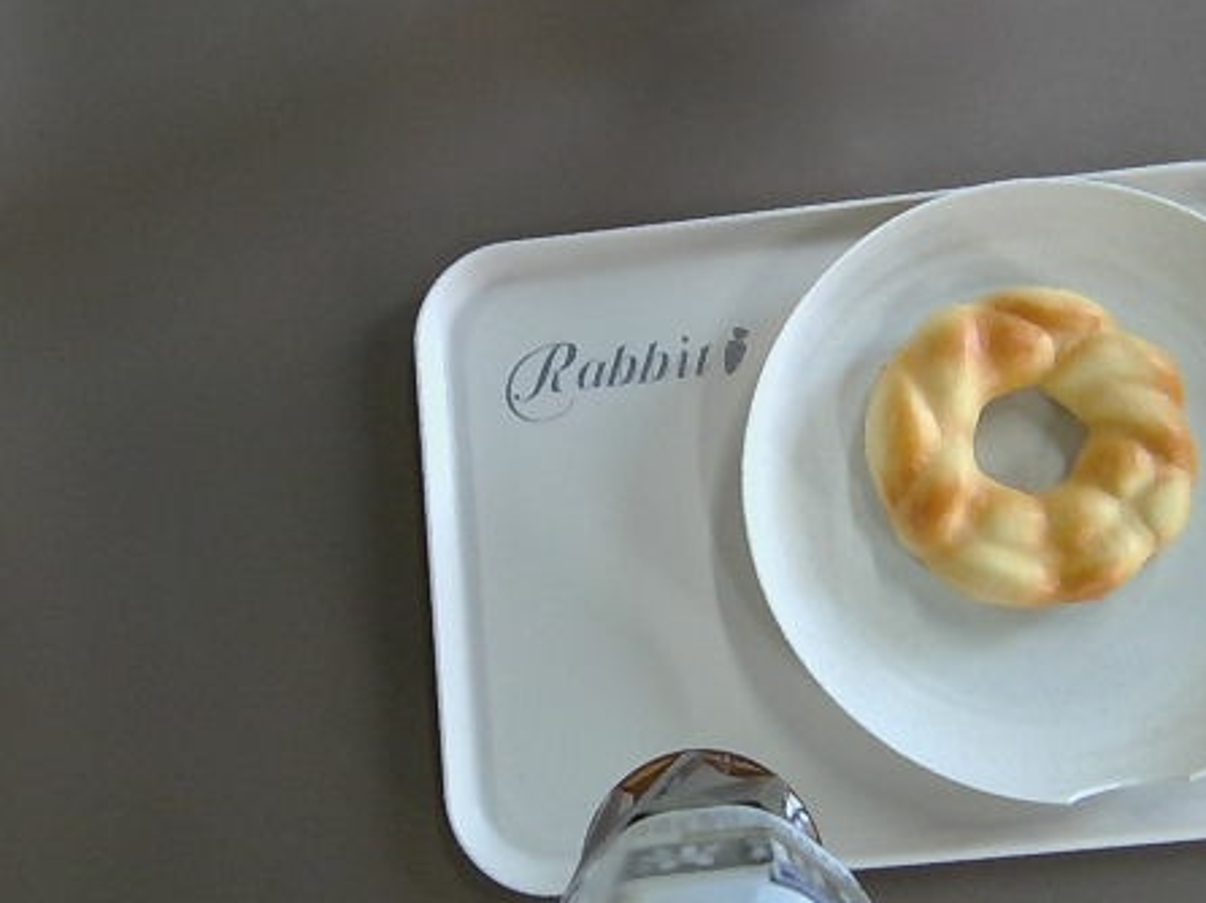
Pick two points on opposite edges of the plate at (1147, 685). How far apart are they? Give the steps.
Real size ≈ 19.8 cm
Edges: (999, 186), (1119, 785)
Size in pixels = √((1119 - 999)² + (785 - 186)²) = 611 px
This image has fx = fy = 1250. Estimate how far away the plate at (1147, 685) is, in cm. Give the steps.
Distance = focal length · real size / size in pixels = 1250 · 19.8 / 611 = 40.5 cm
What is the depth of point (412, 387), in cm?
45.2
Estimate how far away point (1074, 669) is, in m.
0.414
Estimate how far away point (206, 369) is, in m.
0.459
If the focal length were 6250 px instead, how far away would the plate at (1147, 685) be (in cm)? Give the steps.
Distance = focal length · real size / size in pixels = 6250 · 19.8 / 611 = 202.5 cm
